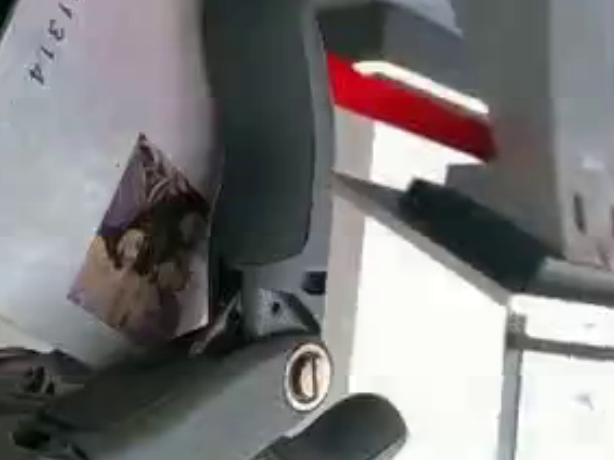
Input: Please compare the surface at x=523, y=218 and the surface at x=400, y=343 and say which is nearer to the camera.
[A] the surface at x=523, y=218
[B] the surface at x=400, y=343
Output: [A]
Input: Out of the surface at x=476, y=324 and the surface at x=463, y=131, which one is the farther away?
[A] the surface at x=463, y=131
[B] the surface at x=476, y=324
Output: [B]
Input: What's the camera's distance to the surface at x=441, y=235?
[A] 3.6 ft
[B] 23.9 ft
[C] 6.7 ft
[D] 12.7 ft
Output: [A]
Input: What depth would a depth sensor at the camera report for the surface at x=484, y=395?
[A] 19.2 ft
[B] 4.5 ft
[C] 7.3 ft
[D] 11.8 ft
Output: [D]
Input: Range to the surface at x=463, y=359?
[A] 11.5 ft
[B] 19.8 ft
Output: [A]
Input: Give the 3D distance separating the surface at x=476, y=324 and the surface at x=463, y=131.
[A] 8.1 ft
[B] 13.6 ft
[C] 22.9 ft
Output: [A]
